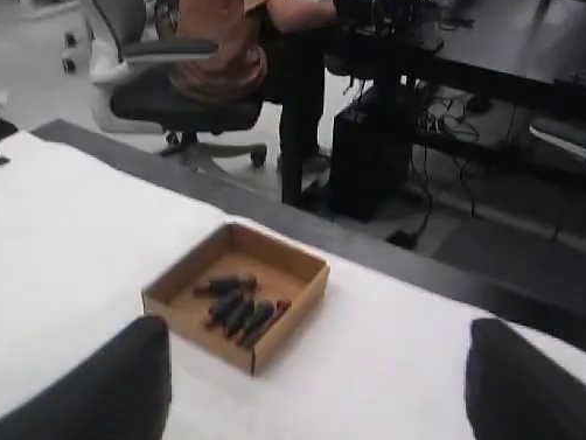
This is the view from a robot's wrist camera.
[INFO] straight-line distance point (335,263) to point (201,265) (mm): 172
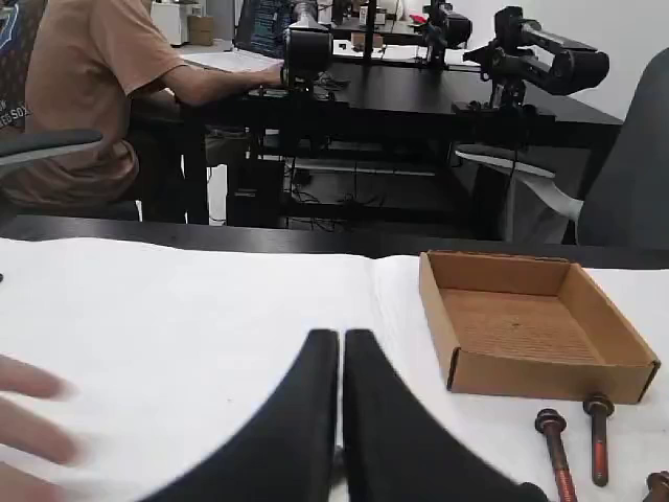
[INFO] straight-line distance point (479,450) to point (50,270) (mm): 411
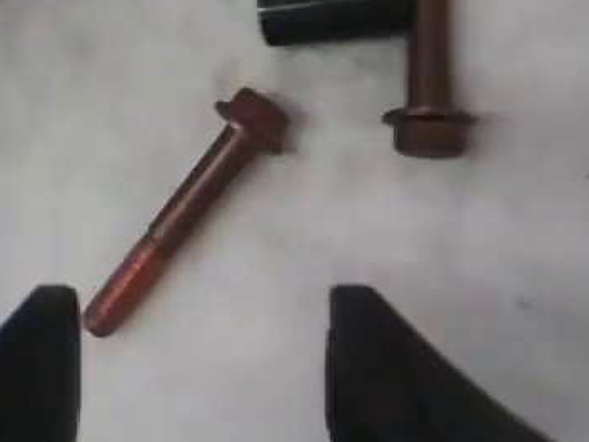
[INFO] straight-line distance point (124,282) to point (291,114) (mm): 59
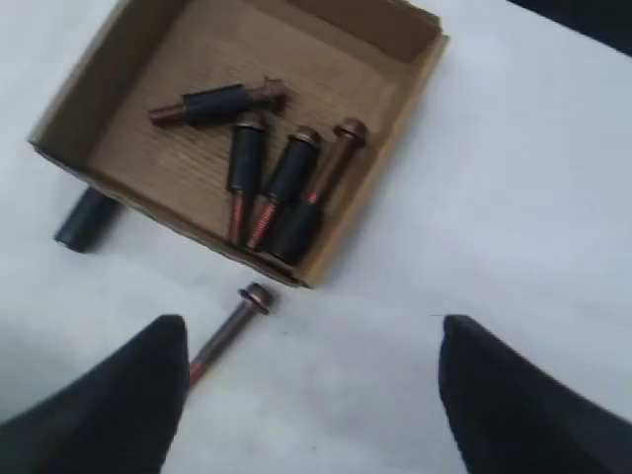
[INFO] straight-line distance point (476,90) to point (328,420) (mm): 208
